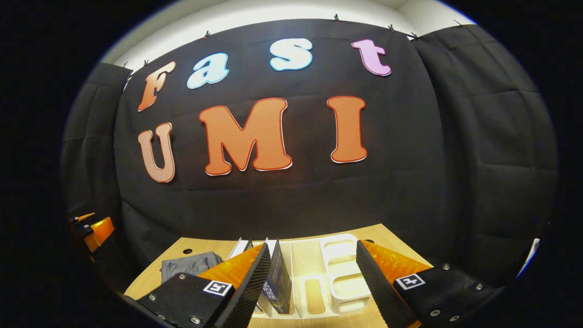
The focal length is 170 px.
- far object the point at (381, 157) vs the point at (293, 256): point at (381, 157)
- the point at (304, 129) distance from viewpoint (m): 0.619
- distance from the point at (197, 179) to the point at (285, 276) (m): 0.570
